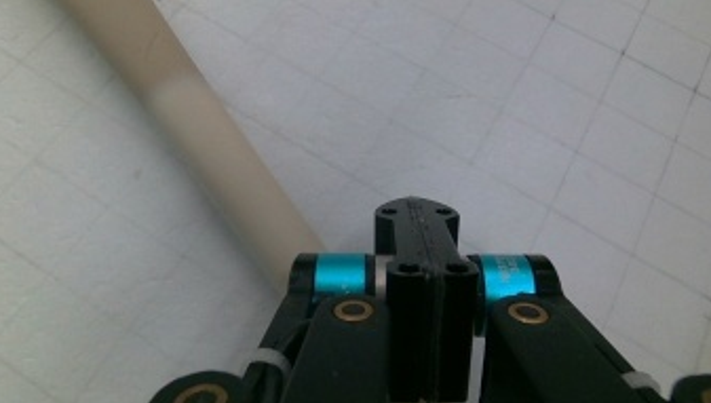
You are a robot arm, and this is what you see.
Prompt: For this image, determine the depth of the handle seen at (205, 144). Report lengths in meters.
Response: 0.118 metres

Prompt: How far away from the viewer does pixel (524, 112) sit, in meters?
Response: 0.129 metres

Prompt: Along the viewing direction, how far away is pixel (207, 13), in meters?
Response: 0.137 metres

Prompt: Give me the direct distance from the handle seen at (205, 144) to pixel (688, 220). Report lengths in meters.
Response: 0.129 metres

Prompt: Pixel (530, 290) closer than pixel (602, 1)? Write 1 for yes and 0 for no.
Response: 1

Prompt: Tell me the distance from the viewpoint to pixel (688, 220). Report lengths in meters.
Response: 0.120 metres

Prompt: Distance of pixel (233, 96) from the lens, in meters?
Response: 0.127 metres

Prompt: I'd like the distance from the camera to pixel (401, 51). Report lengths in meters.
Response: 0.135 metres

